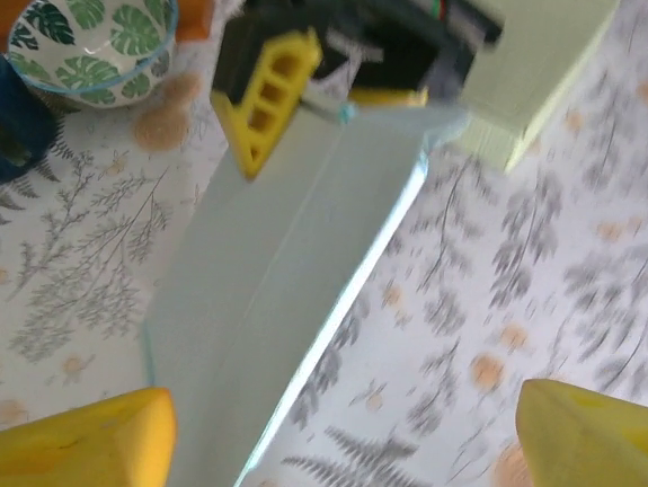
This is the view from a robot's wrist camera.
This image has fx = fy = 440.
Operator: quick q: the box near [277, 268] under 0.09 metres from the cam?
Robot: nope
Operator: quick q: the spot at [509, 68] under 0.5 metres from the cam?
Robot: yep
Operator: quick q: the spot at [246, 29] under 0.1 metres from the cam?
Robot: nope
Operator: quick q: the spot at [503, 5] under 0.53 metres from the cam?
Robot: yep
